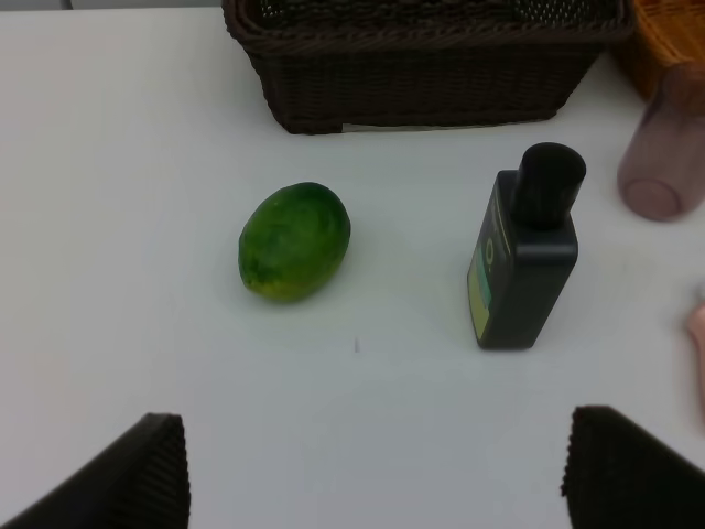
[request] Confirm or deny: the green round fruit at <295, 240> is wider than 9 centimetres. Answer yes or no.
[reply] No.
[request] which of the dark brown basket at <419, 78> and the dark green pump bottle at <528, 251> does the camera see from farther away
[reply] The dark brown basket.
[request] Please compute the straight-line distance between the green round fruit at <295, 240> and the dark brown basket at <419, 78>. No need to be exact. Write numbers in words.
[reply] Seventeen centimetres.
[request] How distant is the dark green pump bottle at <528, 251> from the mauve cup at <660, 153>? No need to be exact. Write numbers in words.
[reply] Eighteen centimetres.
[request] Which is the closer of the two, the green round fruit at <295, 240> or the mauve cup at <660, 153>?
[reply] The green round fruit.
